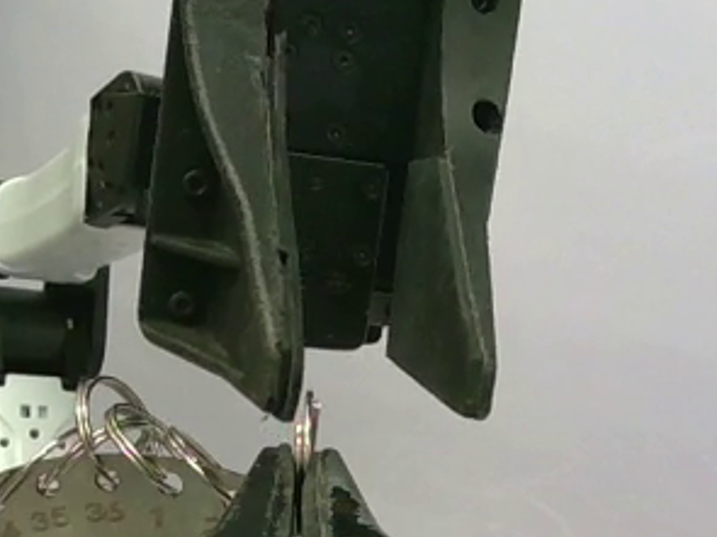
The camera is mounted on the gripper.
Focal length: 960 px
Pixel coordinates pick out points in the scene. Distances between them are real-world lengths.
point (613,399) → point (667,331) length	2.7 inches.
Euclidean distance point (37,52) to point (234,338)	24.6 inches.
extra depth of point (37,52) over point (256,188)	21.8 inches.
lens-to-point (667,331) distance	30.1 inches.
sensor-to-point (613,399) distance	30.5 inches.
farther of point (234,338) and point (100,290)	Point (100,290).
